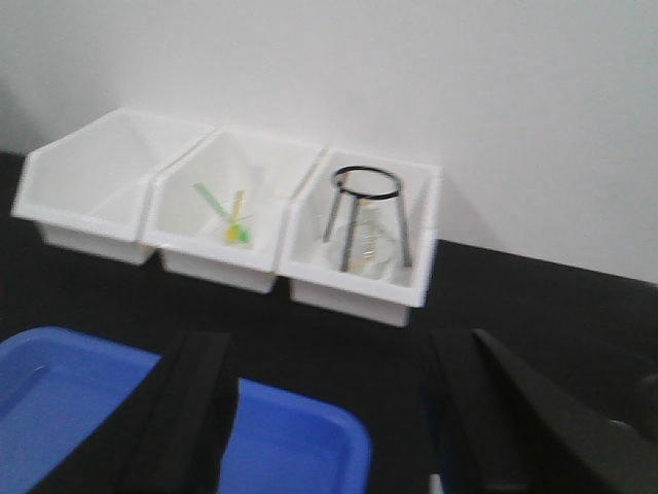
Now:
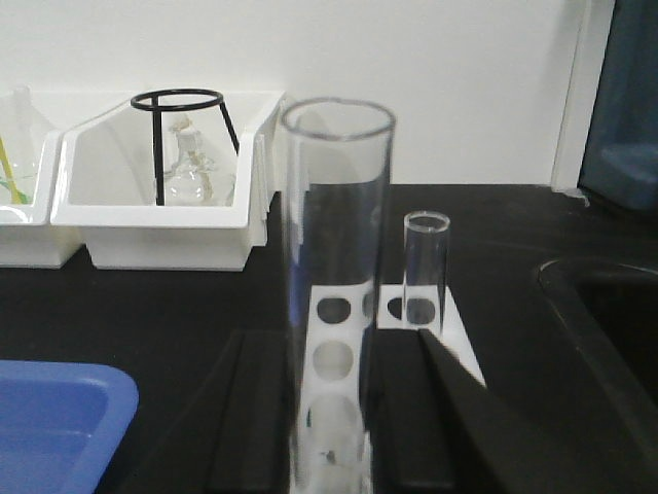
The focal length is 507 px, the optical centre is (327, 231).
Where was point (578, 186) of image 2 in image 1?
out of view
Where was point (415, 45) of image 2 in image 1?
[568, 153]
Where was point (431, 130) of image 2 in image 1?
[563, 220]
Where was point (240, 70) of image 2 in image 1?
[411, 145]
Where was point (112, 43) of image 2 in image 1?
[313, 108]
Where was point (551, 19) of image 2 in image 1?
out of view
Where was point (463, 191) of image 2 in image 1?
[580, 277]
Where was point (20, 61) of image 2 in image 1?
[237, 107]
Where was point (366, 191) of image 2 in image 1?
moved
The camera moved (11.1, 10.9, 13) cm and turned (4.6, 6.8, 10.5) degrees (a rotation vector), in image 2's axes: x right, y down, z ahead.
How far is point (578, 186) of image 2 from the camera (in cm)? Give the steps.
Match in image 1: out of view, so can't triangulate
Depth ≈ 58.8 cm
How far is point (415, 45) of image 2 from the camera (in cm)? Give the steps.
Match in image 1: (568, 153)
Lens distortion: small
Without the rotation = (568, 153) rotated by (-4.6, -6.8, -10.5) degrees = (483, 162)
Parallax in y = 162 - 45 = 117 px
Pixels from centre = 162 - 231 = -69 px
Depth = (focal length · move down - pixels from centre · move ahead) / parallax = (507 · 10.9 - (-69) · 13) / 117 = (5526.3 - (-897)) / 117 = 6423.3 / 117 = 54.9 cm
